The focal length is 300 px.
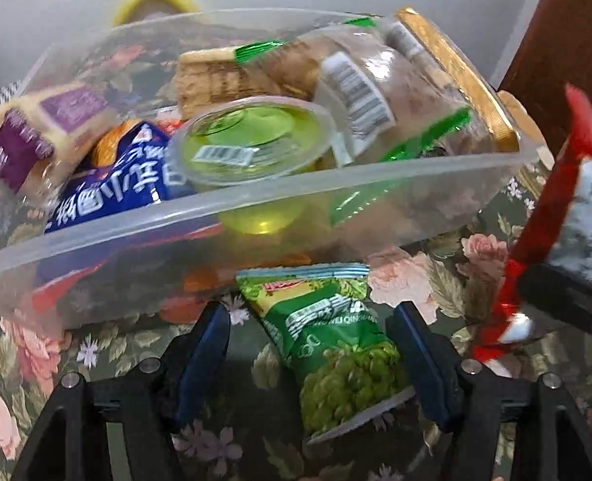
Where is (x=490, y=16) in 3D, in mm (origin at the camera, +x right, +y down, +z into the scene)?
(1161, -1355, 1122)

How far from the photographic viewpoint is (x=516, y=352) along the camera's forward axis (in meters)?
0.117

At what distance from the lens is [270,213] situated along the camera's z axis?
78 millimetres

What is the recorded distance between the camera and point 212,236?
79 millimetres

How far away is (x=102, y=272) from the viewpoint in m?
0.074

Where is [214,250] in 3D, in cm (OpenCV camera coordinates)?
(-2.4, 0.3, 8.7)

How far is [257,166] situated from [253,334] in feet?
0.233

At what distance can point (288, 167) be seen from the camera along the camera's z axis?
0.082 metres

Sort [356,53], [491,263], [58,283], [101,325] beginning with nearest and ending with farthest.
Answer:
[58,283], [356,53], [101,325], [491,263]

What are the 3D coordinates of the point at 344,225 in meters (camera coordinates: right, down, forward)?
(0.017, -0.005, 0.102)

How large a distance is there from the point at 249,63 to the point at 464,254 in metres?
0.158

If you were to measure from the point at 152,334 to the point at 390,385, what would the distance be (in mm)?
97

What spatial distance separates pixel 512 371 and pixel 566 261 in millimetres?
72

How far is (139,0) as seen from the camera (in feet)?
2.511

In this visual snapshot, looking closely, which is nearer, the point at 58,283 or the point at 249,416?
the point at 58,283

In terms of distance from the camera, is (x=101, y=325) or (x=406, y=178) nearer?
(x=406, y=178)

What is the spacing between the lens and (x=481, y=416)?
0.170 feet

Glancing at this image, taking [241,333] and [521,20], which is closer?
[241,333]

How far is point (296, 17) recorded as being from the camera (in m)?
0.158

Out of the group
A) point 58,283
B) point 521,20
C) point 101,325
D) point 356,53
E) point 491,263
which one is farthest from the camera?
point 521,20

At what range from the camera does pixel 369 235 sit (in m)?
0.120

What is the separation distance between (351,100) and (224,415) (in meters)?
0.123

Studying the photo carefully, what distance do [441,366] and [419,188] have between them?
57mm
